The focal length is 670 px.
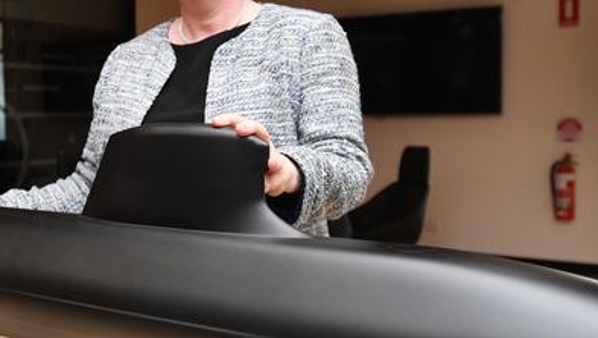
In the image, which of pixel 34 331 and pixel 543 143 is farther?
pixel 543 143

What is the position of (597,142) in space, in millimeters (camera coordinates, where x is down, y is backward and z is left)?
(-168, -4194, -1827)

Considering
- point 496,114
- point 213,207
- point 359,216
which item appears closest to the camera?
point 213,207

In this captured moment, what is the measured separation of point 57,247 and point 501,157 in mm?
3978

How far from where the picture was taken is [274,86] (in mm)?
896

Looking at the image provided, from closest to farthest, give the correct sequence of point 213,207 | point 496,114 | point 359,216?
point 213,207 < point 359,216 < point 496,114

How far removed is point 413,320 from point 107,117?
0.58 metres

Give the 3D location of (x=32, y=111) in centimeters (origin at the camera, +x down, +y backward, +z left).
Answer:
(-40, -461, 188)

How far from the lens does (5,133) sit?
14.6 ft

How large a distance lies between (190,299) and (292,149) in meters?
0.22

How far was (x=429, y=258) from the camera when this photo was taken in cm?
69

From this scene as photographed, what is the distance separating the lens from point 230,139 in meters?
0.73

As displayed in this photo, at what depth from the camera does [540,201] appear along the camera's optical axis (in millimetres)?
4374

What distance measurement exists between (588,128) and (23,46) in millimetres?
3757

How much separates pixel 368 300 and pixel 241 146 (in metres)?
0.21

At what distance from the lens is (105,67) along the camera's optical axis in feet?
3.49

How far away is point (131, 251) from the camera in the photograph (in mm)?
780

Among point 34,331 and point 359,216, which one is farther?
point 359,216

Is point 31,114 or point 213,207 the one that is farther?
point 31,114

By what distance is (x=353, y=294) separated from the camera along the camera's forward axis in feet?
2.19

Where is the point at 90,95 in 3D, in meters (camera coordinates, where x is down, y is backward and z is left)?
(-0.57, -5.07, 1.61)

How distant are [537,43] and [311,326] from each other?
4032 mm

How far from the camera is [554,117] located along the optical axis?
430 cm
